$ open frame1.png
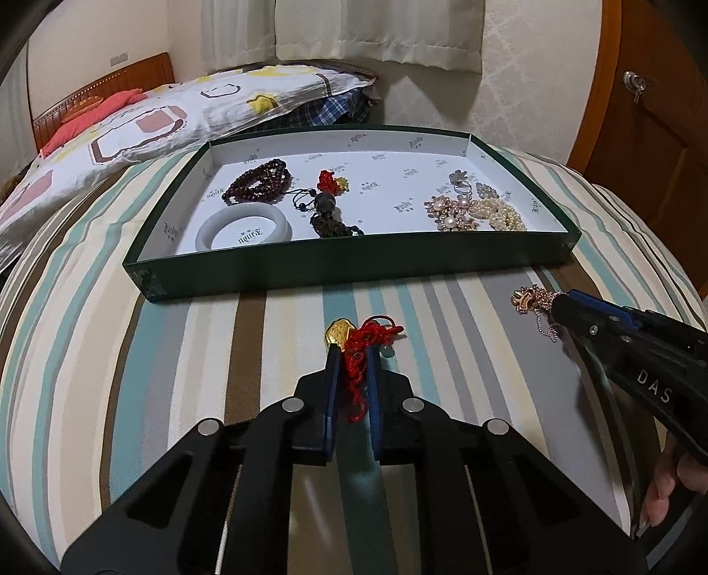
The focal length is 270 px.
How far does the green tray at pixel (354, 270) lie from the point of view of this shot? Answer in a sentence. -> Its depth is about 0.155 meters.
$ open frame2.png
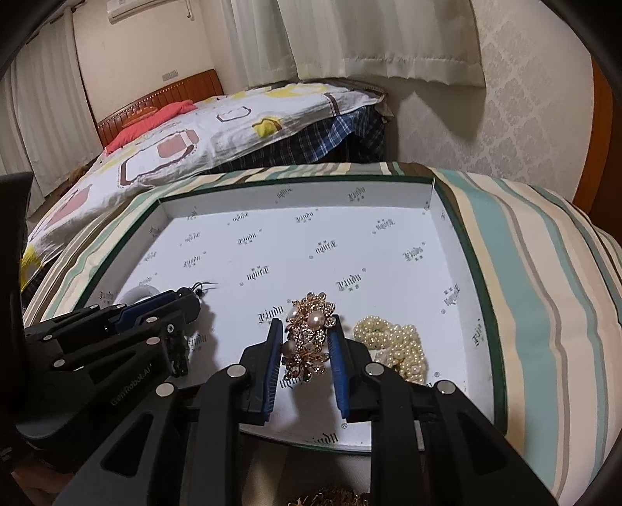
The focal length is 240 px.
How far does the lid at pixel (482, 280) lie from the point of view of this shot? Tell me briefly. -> Depth: 0.112 meters.
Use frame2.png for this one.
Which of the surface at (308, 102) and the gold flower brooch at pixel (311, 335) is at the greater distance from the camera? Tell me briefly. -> Farther: the surface at (308, 102)
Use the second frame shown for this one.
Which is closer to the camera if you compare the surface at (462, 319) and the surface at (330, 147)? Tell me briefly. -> the surface at (462, 319)
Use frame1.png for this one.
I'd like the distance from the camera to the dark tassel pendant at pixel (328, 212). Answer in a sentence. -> The camera is 0.188 meters from the dark tassel pendant at pixel (328, 212).
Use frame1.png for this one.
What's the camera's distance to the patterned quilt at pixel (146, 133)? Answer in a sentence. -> The patterned quilt at pixel (146, 133) sits about 0.417 meters away.
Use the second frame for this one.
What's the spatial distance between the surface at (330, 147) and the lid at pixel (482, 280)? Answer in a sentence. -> It comes to 0.676 meters.
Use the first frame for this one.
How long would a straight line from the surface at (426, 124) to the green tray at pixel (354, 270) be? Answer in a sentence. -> It comes to 0.902 meters.
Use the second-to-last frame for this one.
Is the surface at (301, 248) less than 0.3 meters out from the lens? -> yep
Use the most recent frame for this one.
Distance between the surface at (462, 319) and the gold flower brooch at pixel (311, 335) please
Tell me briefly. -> ~0.099 meters
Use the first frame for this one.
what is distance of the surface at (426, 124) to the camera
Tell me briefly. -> 0.818 meters from the camera.
